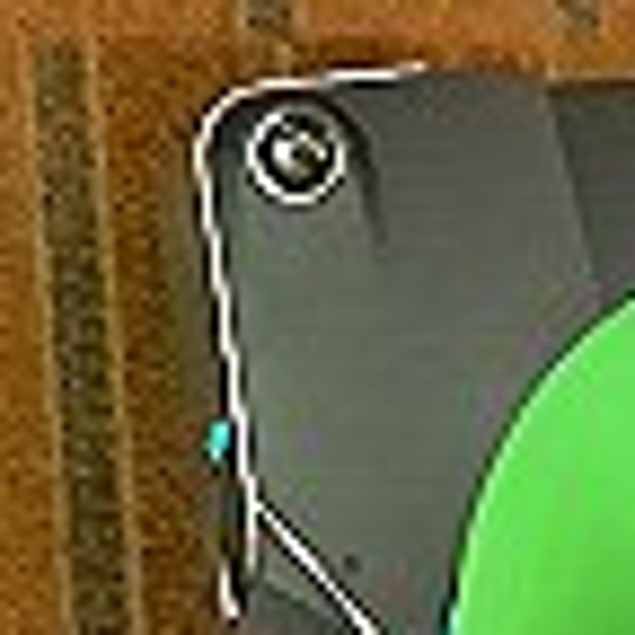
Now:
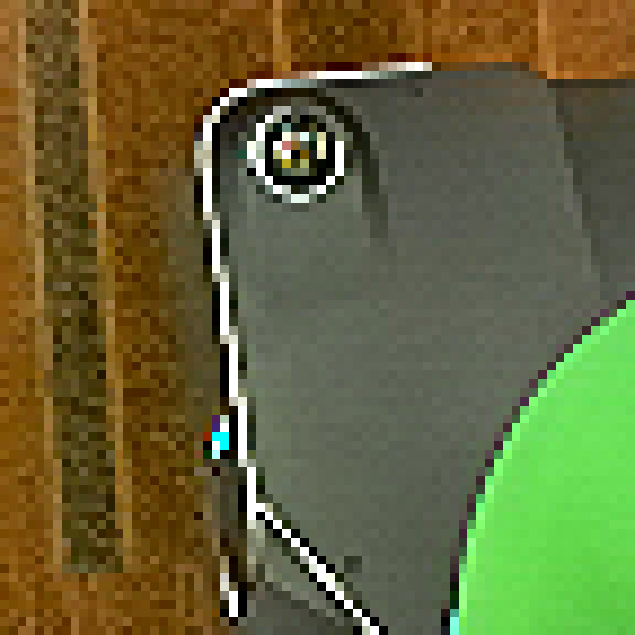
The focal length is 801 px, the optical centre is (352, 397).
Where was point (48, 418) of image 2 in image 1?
[65, 584]
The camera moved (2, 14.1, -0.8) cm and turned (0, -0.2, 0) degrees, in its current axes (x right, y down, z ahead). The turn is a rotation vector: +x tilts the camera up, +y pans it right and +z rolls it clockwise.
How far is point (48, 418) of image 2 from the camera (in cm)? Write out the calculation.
Same point in image 1: (65, 584)
Lens distortion: small
Without the rotation = (65, 584) rotated by (0, 0.2, 0) degrees = (68, 584)
Disparity in y = 584 - 418 = 166 px
Pixels from centre = 584 - 397 = 187 px
Depth = (focal length × move down - pixels from centre × move ahead) / disparity = (801 × 14.1 - 187 × (-0.8)) / 166 = (11294.1 - (-149.6)) / 166 = 11443.7 / 166 = 68.9 cm
